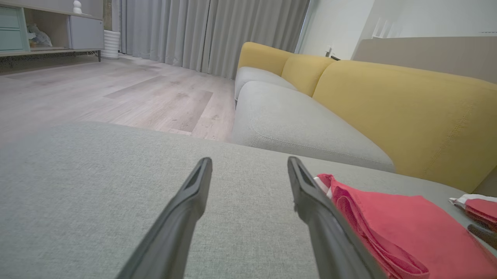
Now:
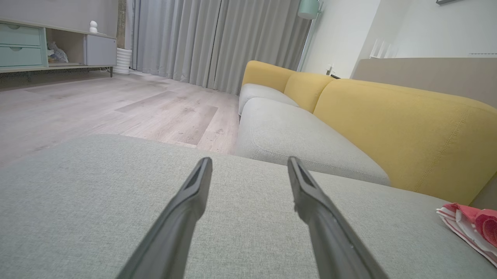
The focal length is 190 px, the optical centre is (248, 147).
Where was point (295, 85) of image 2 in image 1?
[293, 68]
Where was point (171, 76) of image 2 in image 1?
[162, 60]
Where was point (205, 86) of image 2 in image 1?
[199, 70]
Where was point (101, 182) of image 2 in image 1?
[73, 180]
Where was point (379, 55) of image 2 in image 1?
[381, 35]
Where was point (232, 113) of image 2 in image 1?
[228, 98]
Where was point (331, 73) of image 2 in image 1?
[330, 55]
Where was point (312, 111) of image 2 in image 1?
[311, 95]
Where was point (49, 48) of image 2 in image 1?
[29, 30]
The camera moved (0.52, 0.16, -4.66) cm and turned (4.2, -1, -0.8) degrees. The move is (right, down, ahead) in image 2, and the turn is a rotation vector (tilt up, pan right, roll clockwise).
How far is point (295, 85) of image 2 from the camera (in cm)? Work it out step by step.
Match in image 1: (293, 68)
Lens distortion: small
Without the rotation = (293, 68) rotated by (-4.2, 1, 0.8) degrees = (296, 84)
Disparity in x = 296 − 295 = 1 px, too small to triangulate
Estimated depth ≈ 229.1 cm
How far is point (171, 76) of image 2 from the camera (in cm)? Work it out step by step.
Match in image 1: (162, 60)
Lens distortion: small
Without the rotation = (162, 60) rotated by (-4.2, 1, 0.8) degrees = (170, 76)
Disparity in x = 170 − 171 = -1 px, too small to triangulate
Estimated depth ≈ 347.5 cm
